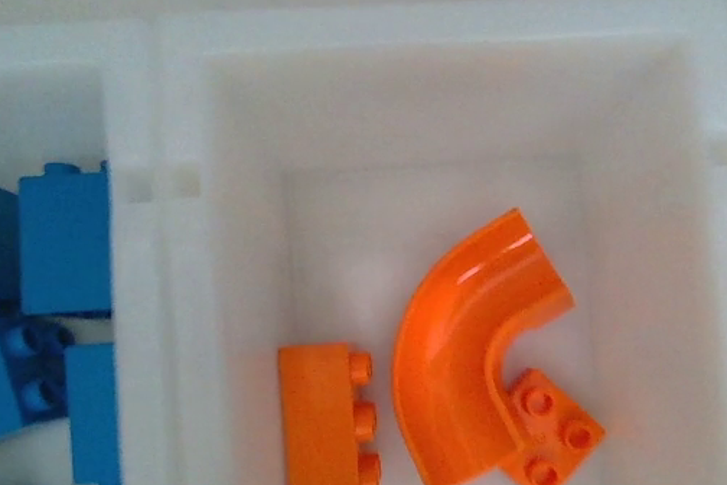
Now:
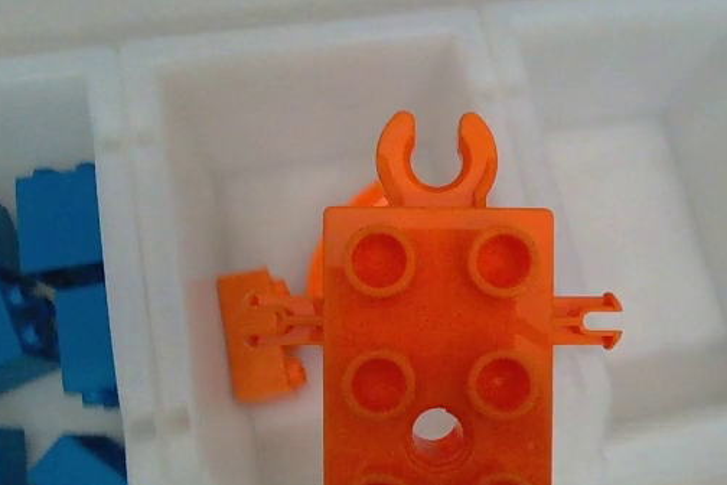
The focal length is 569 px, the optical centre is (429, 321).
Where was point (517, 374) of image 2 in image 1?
moved
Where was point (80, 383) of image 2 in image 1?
[94, 469]
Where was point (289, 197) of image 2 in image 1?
[380, 215]
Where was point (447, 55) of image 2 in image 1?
[661, 67]
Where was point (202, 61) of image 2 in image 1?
[282, 53]
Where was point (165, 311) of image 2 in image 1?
[200, 462]
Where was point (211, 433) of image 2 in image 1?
out of view
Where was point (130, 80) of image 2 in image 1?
[170, 78]
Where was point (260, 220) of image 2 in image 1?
[339, 244]
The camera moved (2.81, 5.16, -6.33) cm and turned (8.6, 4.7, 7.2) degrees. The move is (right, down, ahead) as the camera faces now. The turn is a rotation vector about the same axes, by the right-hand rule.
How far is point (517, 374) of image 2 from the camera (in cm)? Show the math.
Match in image 1: it moved, so can't triangulate
Depth: about 7.7 cm
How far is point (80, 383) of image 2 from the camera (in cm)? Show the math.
Match in image 1: (94, 469)
Lens distortion: small
Corrected for the turn = (94, 469) rotated by (-8.6, -4.7, -7.2) degrees = (35, 626)
Parallax in y = 626 - 383 = 243 px
Pixels from centre = 626 - 321 = 305 px
Depth = (focal length * move down - pixels from centre * move ahead) / parallax = (569 * 5.16 - 305 * (-6.33)) / 243 = (2936.04 - (-1930.65)) / 243 = 4866.69 / 243 = 20.0 cm
